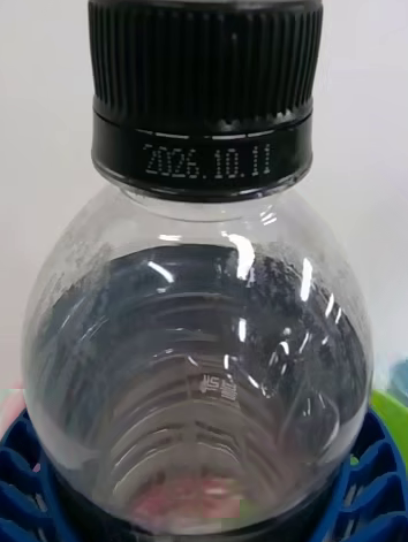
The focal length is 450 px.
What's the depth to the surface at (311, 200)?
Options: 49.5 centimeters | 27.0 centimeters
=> 49.5 centimeters
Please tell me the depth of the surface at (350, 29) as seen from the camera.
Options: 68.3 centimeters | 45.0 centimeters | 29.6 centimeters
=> 45.0 centimeters
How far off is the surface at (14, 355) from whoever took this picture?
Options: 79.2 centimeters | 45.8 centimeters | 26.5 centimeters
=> 45.8 centimeters
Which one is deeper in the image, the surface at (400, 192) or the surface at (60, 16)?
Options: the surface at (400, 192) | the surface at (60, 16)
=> the surface at (400, 192)
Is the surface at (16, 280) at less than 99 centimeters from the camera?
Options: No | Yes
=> Yes
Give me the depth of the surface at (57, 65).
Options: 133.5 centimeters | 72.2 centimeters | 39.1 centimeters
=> 39.1 centimeters
